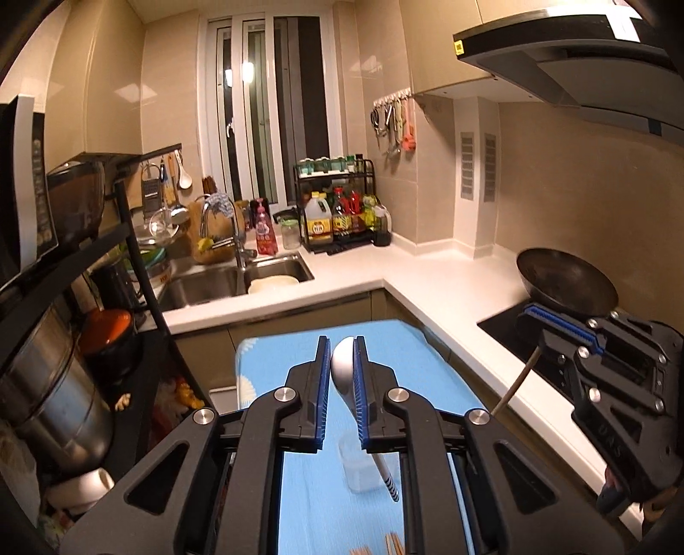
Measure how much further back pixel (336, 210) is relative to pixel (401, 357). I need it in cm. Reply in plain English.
From the camera, pixel (336, 210) is more distant than pixel (401, 357) by 60.0 cm.

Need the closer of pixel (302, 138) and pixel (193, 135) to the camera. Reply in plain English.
Between pixel (302, 138) and pixel (193, 135), the one more in the foreground is pixel (193, 135).

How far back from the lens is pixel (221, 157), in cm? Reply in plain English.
The depth of pixel (221, 157) is 119.8 cm.

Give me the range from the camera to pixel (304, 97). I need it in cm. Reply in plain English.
From where the picture was taken, pixel (304, 97) is about 118.0 cm away.

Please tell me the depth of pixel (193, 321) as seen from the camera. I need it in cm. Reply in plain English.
Pixel (193, 321) appears at a camera distance of 78.2 cm.

